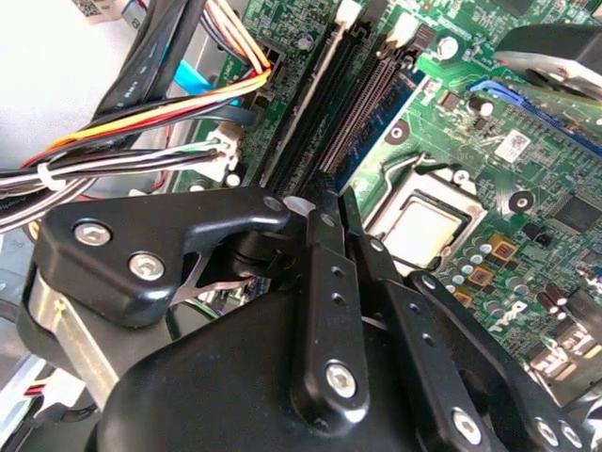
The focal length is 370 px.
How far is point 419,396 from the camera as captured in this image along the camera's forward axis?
7.3 cm

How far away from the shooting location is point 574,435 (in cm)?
8.2

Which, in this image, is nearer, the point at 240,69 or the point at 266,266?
the point at 266,266

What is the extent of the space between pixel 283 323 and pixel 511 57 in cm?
11.2

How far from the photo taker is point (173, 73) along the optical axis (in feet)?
0.38

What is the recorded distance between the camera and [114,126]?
0.382 ft

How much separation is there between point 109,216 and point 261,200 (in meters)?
0.05

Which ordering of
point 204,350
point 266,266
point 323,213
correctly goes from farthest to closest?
point 323,213 → point 266,266 → point 204,350

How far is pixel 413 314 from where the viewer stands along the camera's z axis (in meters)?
0.09

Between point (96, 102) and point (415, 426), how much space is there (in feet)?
0.62

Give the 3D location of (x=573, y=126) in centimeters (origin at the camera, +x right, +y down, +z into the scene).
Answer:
(10.4, -3.7, 14.1)

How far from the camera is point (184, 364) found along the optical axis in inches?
2.52

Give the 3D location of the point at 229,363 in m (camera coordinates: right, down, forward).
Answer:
(-0.013, 0.026, 0.068)

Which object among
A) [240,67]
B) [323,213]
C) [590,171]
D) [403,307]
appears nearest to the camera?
[403,307]

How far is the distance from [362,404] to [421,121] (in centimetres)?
13.5

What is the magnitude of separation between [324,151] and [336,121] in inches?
0.56

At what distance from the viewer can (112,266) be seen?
0.231 ft

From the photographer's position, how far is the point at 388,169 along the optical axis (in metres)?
0.17

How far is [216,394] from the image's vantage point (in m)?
0.06

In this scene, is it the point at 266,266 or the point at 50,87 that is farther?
the point at 50,87

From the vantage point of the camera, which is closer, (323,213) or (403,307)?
(403,307)

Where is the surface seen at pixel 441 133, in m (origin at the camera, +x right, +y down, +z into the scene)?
(0.064, -0.041, 0.169)

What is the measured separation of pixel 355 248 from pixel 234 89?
0.223 ft
